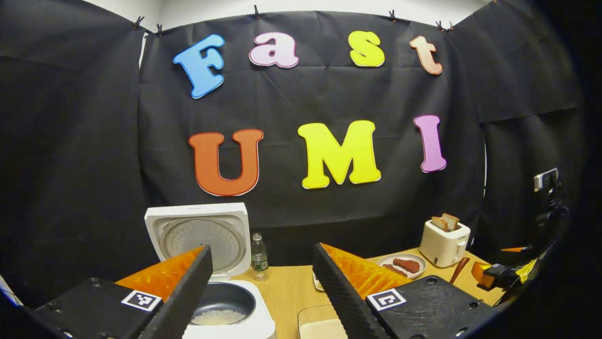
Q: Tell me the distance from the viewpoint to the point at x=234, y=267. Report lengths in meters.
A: About 0.460 m
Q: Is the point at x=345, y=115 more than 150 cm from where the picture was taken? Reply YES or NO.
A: NO
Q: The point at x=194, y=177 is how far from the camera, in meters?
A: About 0.825 m
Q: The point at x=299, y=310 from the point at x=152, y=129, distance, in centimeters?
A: About 96.3 cm
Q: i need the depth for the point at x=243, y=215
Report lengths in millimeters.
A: About 417 mm
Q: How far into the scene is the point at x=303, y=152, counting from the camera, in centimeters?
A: About 86.0 cm
